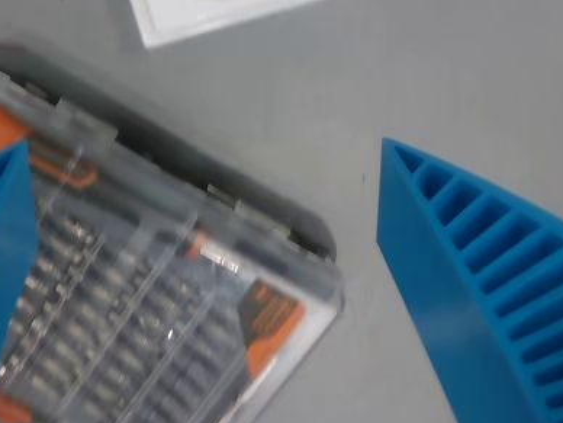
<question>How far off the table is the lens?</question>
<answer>12.8 inches</answer>
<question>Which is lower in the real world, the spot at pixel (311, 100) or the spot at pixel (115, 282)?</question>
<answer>the spot at pixel (311, 100)</answer>
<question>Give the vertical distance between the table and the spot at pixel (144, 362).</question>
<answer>0.8 inches</answer>
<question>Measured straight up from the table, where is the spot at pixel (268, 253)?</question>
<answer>0.7 inches</answer>
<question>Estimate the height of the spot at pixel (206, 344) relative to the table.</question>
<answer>0.9 inches</answer>
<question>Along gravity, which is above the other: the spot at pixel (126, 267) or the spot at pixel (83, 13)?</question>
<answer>the spot at pixel (126, 267)</answer>
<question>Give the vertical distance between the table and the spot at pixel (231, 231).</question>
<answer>0.7 inches</answer>
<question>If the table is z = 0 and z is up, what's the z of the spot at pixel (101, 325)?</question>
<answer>0.8 inches</answer>
